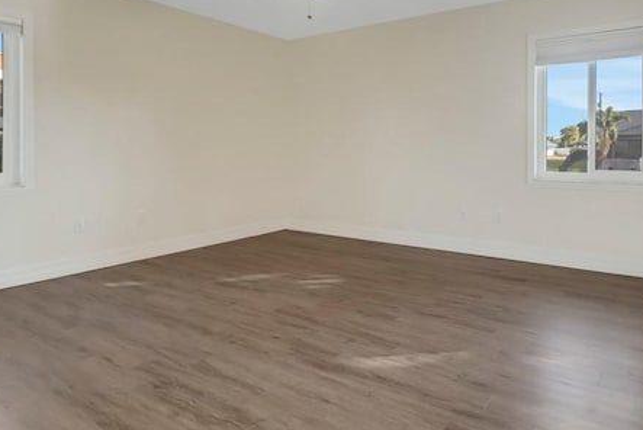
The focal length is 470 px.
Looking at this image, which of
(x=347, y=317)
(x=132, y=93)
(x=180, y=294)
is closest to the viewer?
(x=347, y=317)

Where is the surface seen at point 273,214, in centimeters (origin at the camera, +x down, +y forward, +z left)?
(-2, 639, 62)

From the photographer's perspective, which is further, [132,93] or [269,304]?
[132,93]

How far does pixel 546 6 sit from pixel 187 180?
13.5ft

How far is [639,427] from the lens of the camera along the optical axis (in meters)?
1.74

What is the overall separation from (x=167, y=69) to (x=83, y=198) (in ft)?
5.14

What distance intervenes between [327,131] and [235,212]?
5.07ft

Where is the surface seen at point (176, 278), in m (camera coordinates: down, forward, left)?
(0.53, 4.19, 1.22)

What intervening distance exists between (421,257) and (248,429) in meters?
3.11

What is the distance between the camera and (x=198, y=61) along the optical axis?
5.30 metres

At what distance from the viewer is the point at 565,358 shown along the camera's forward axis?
92.6 inches

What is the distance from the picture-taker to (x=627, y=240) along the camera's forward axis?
12.5ft

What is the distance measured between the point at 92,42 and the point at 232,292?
266 cm

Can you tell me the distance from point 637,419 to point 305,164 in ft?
16.4

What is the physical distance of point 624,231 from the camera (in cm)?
381

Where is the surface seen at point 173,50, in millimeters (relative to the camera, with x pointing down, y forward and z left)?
(-1755, 5032, 1547)

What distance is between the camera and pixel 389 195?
5.47 meters

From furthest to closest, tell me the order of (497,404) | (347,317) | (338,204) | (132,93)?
(338,204) → (132,93) → (347,317) → (497,404)

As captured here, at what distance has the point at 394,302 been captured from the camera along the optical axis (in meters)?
3.36

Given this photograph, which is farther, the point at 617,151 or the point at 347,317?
the point at 617,151

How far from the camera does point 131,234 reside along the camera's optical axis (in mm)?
4901

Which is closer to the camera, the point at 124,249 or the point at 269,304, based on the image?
the point at 269,304

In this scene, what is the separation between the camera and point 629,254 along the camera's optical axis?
380cm
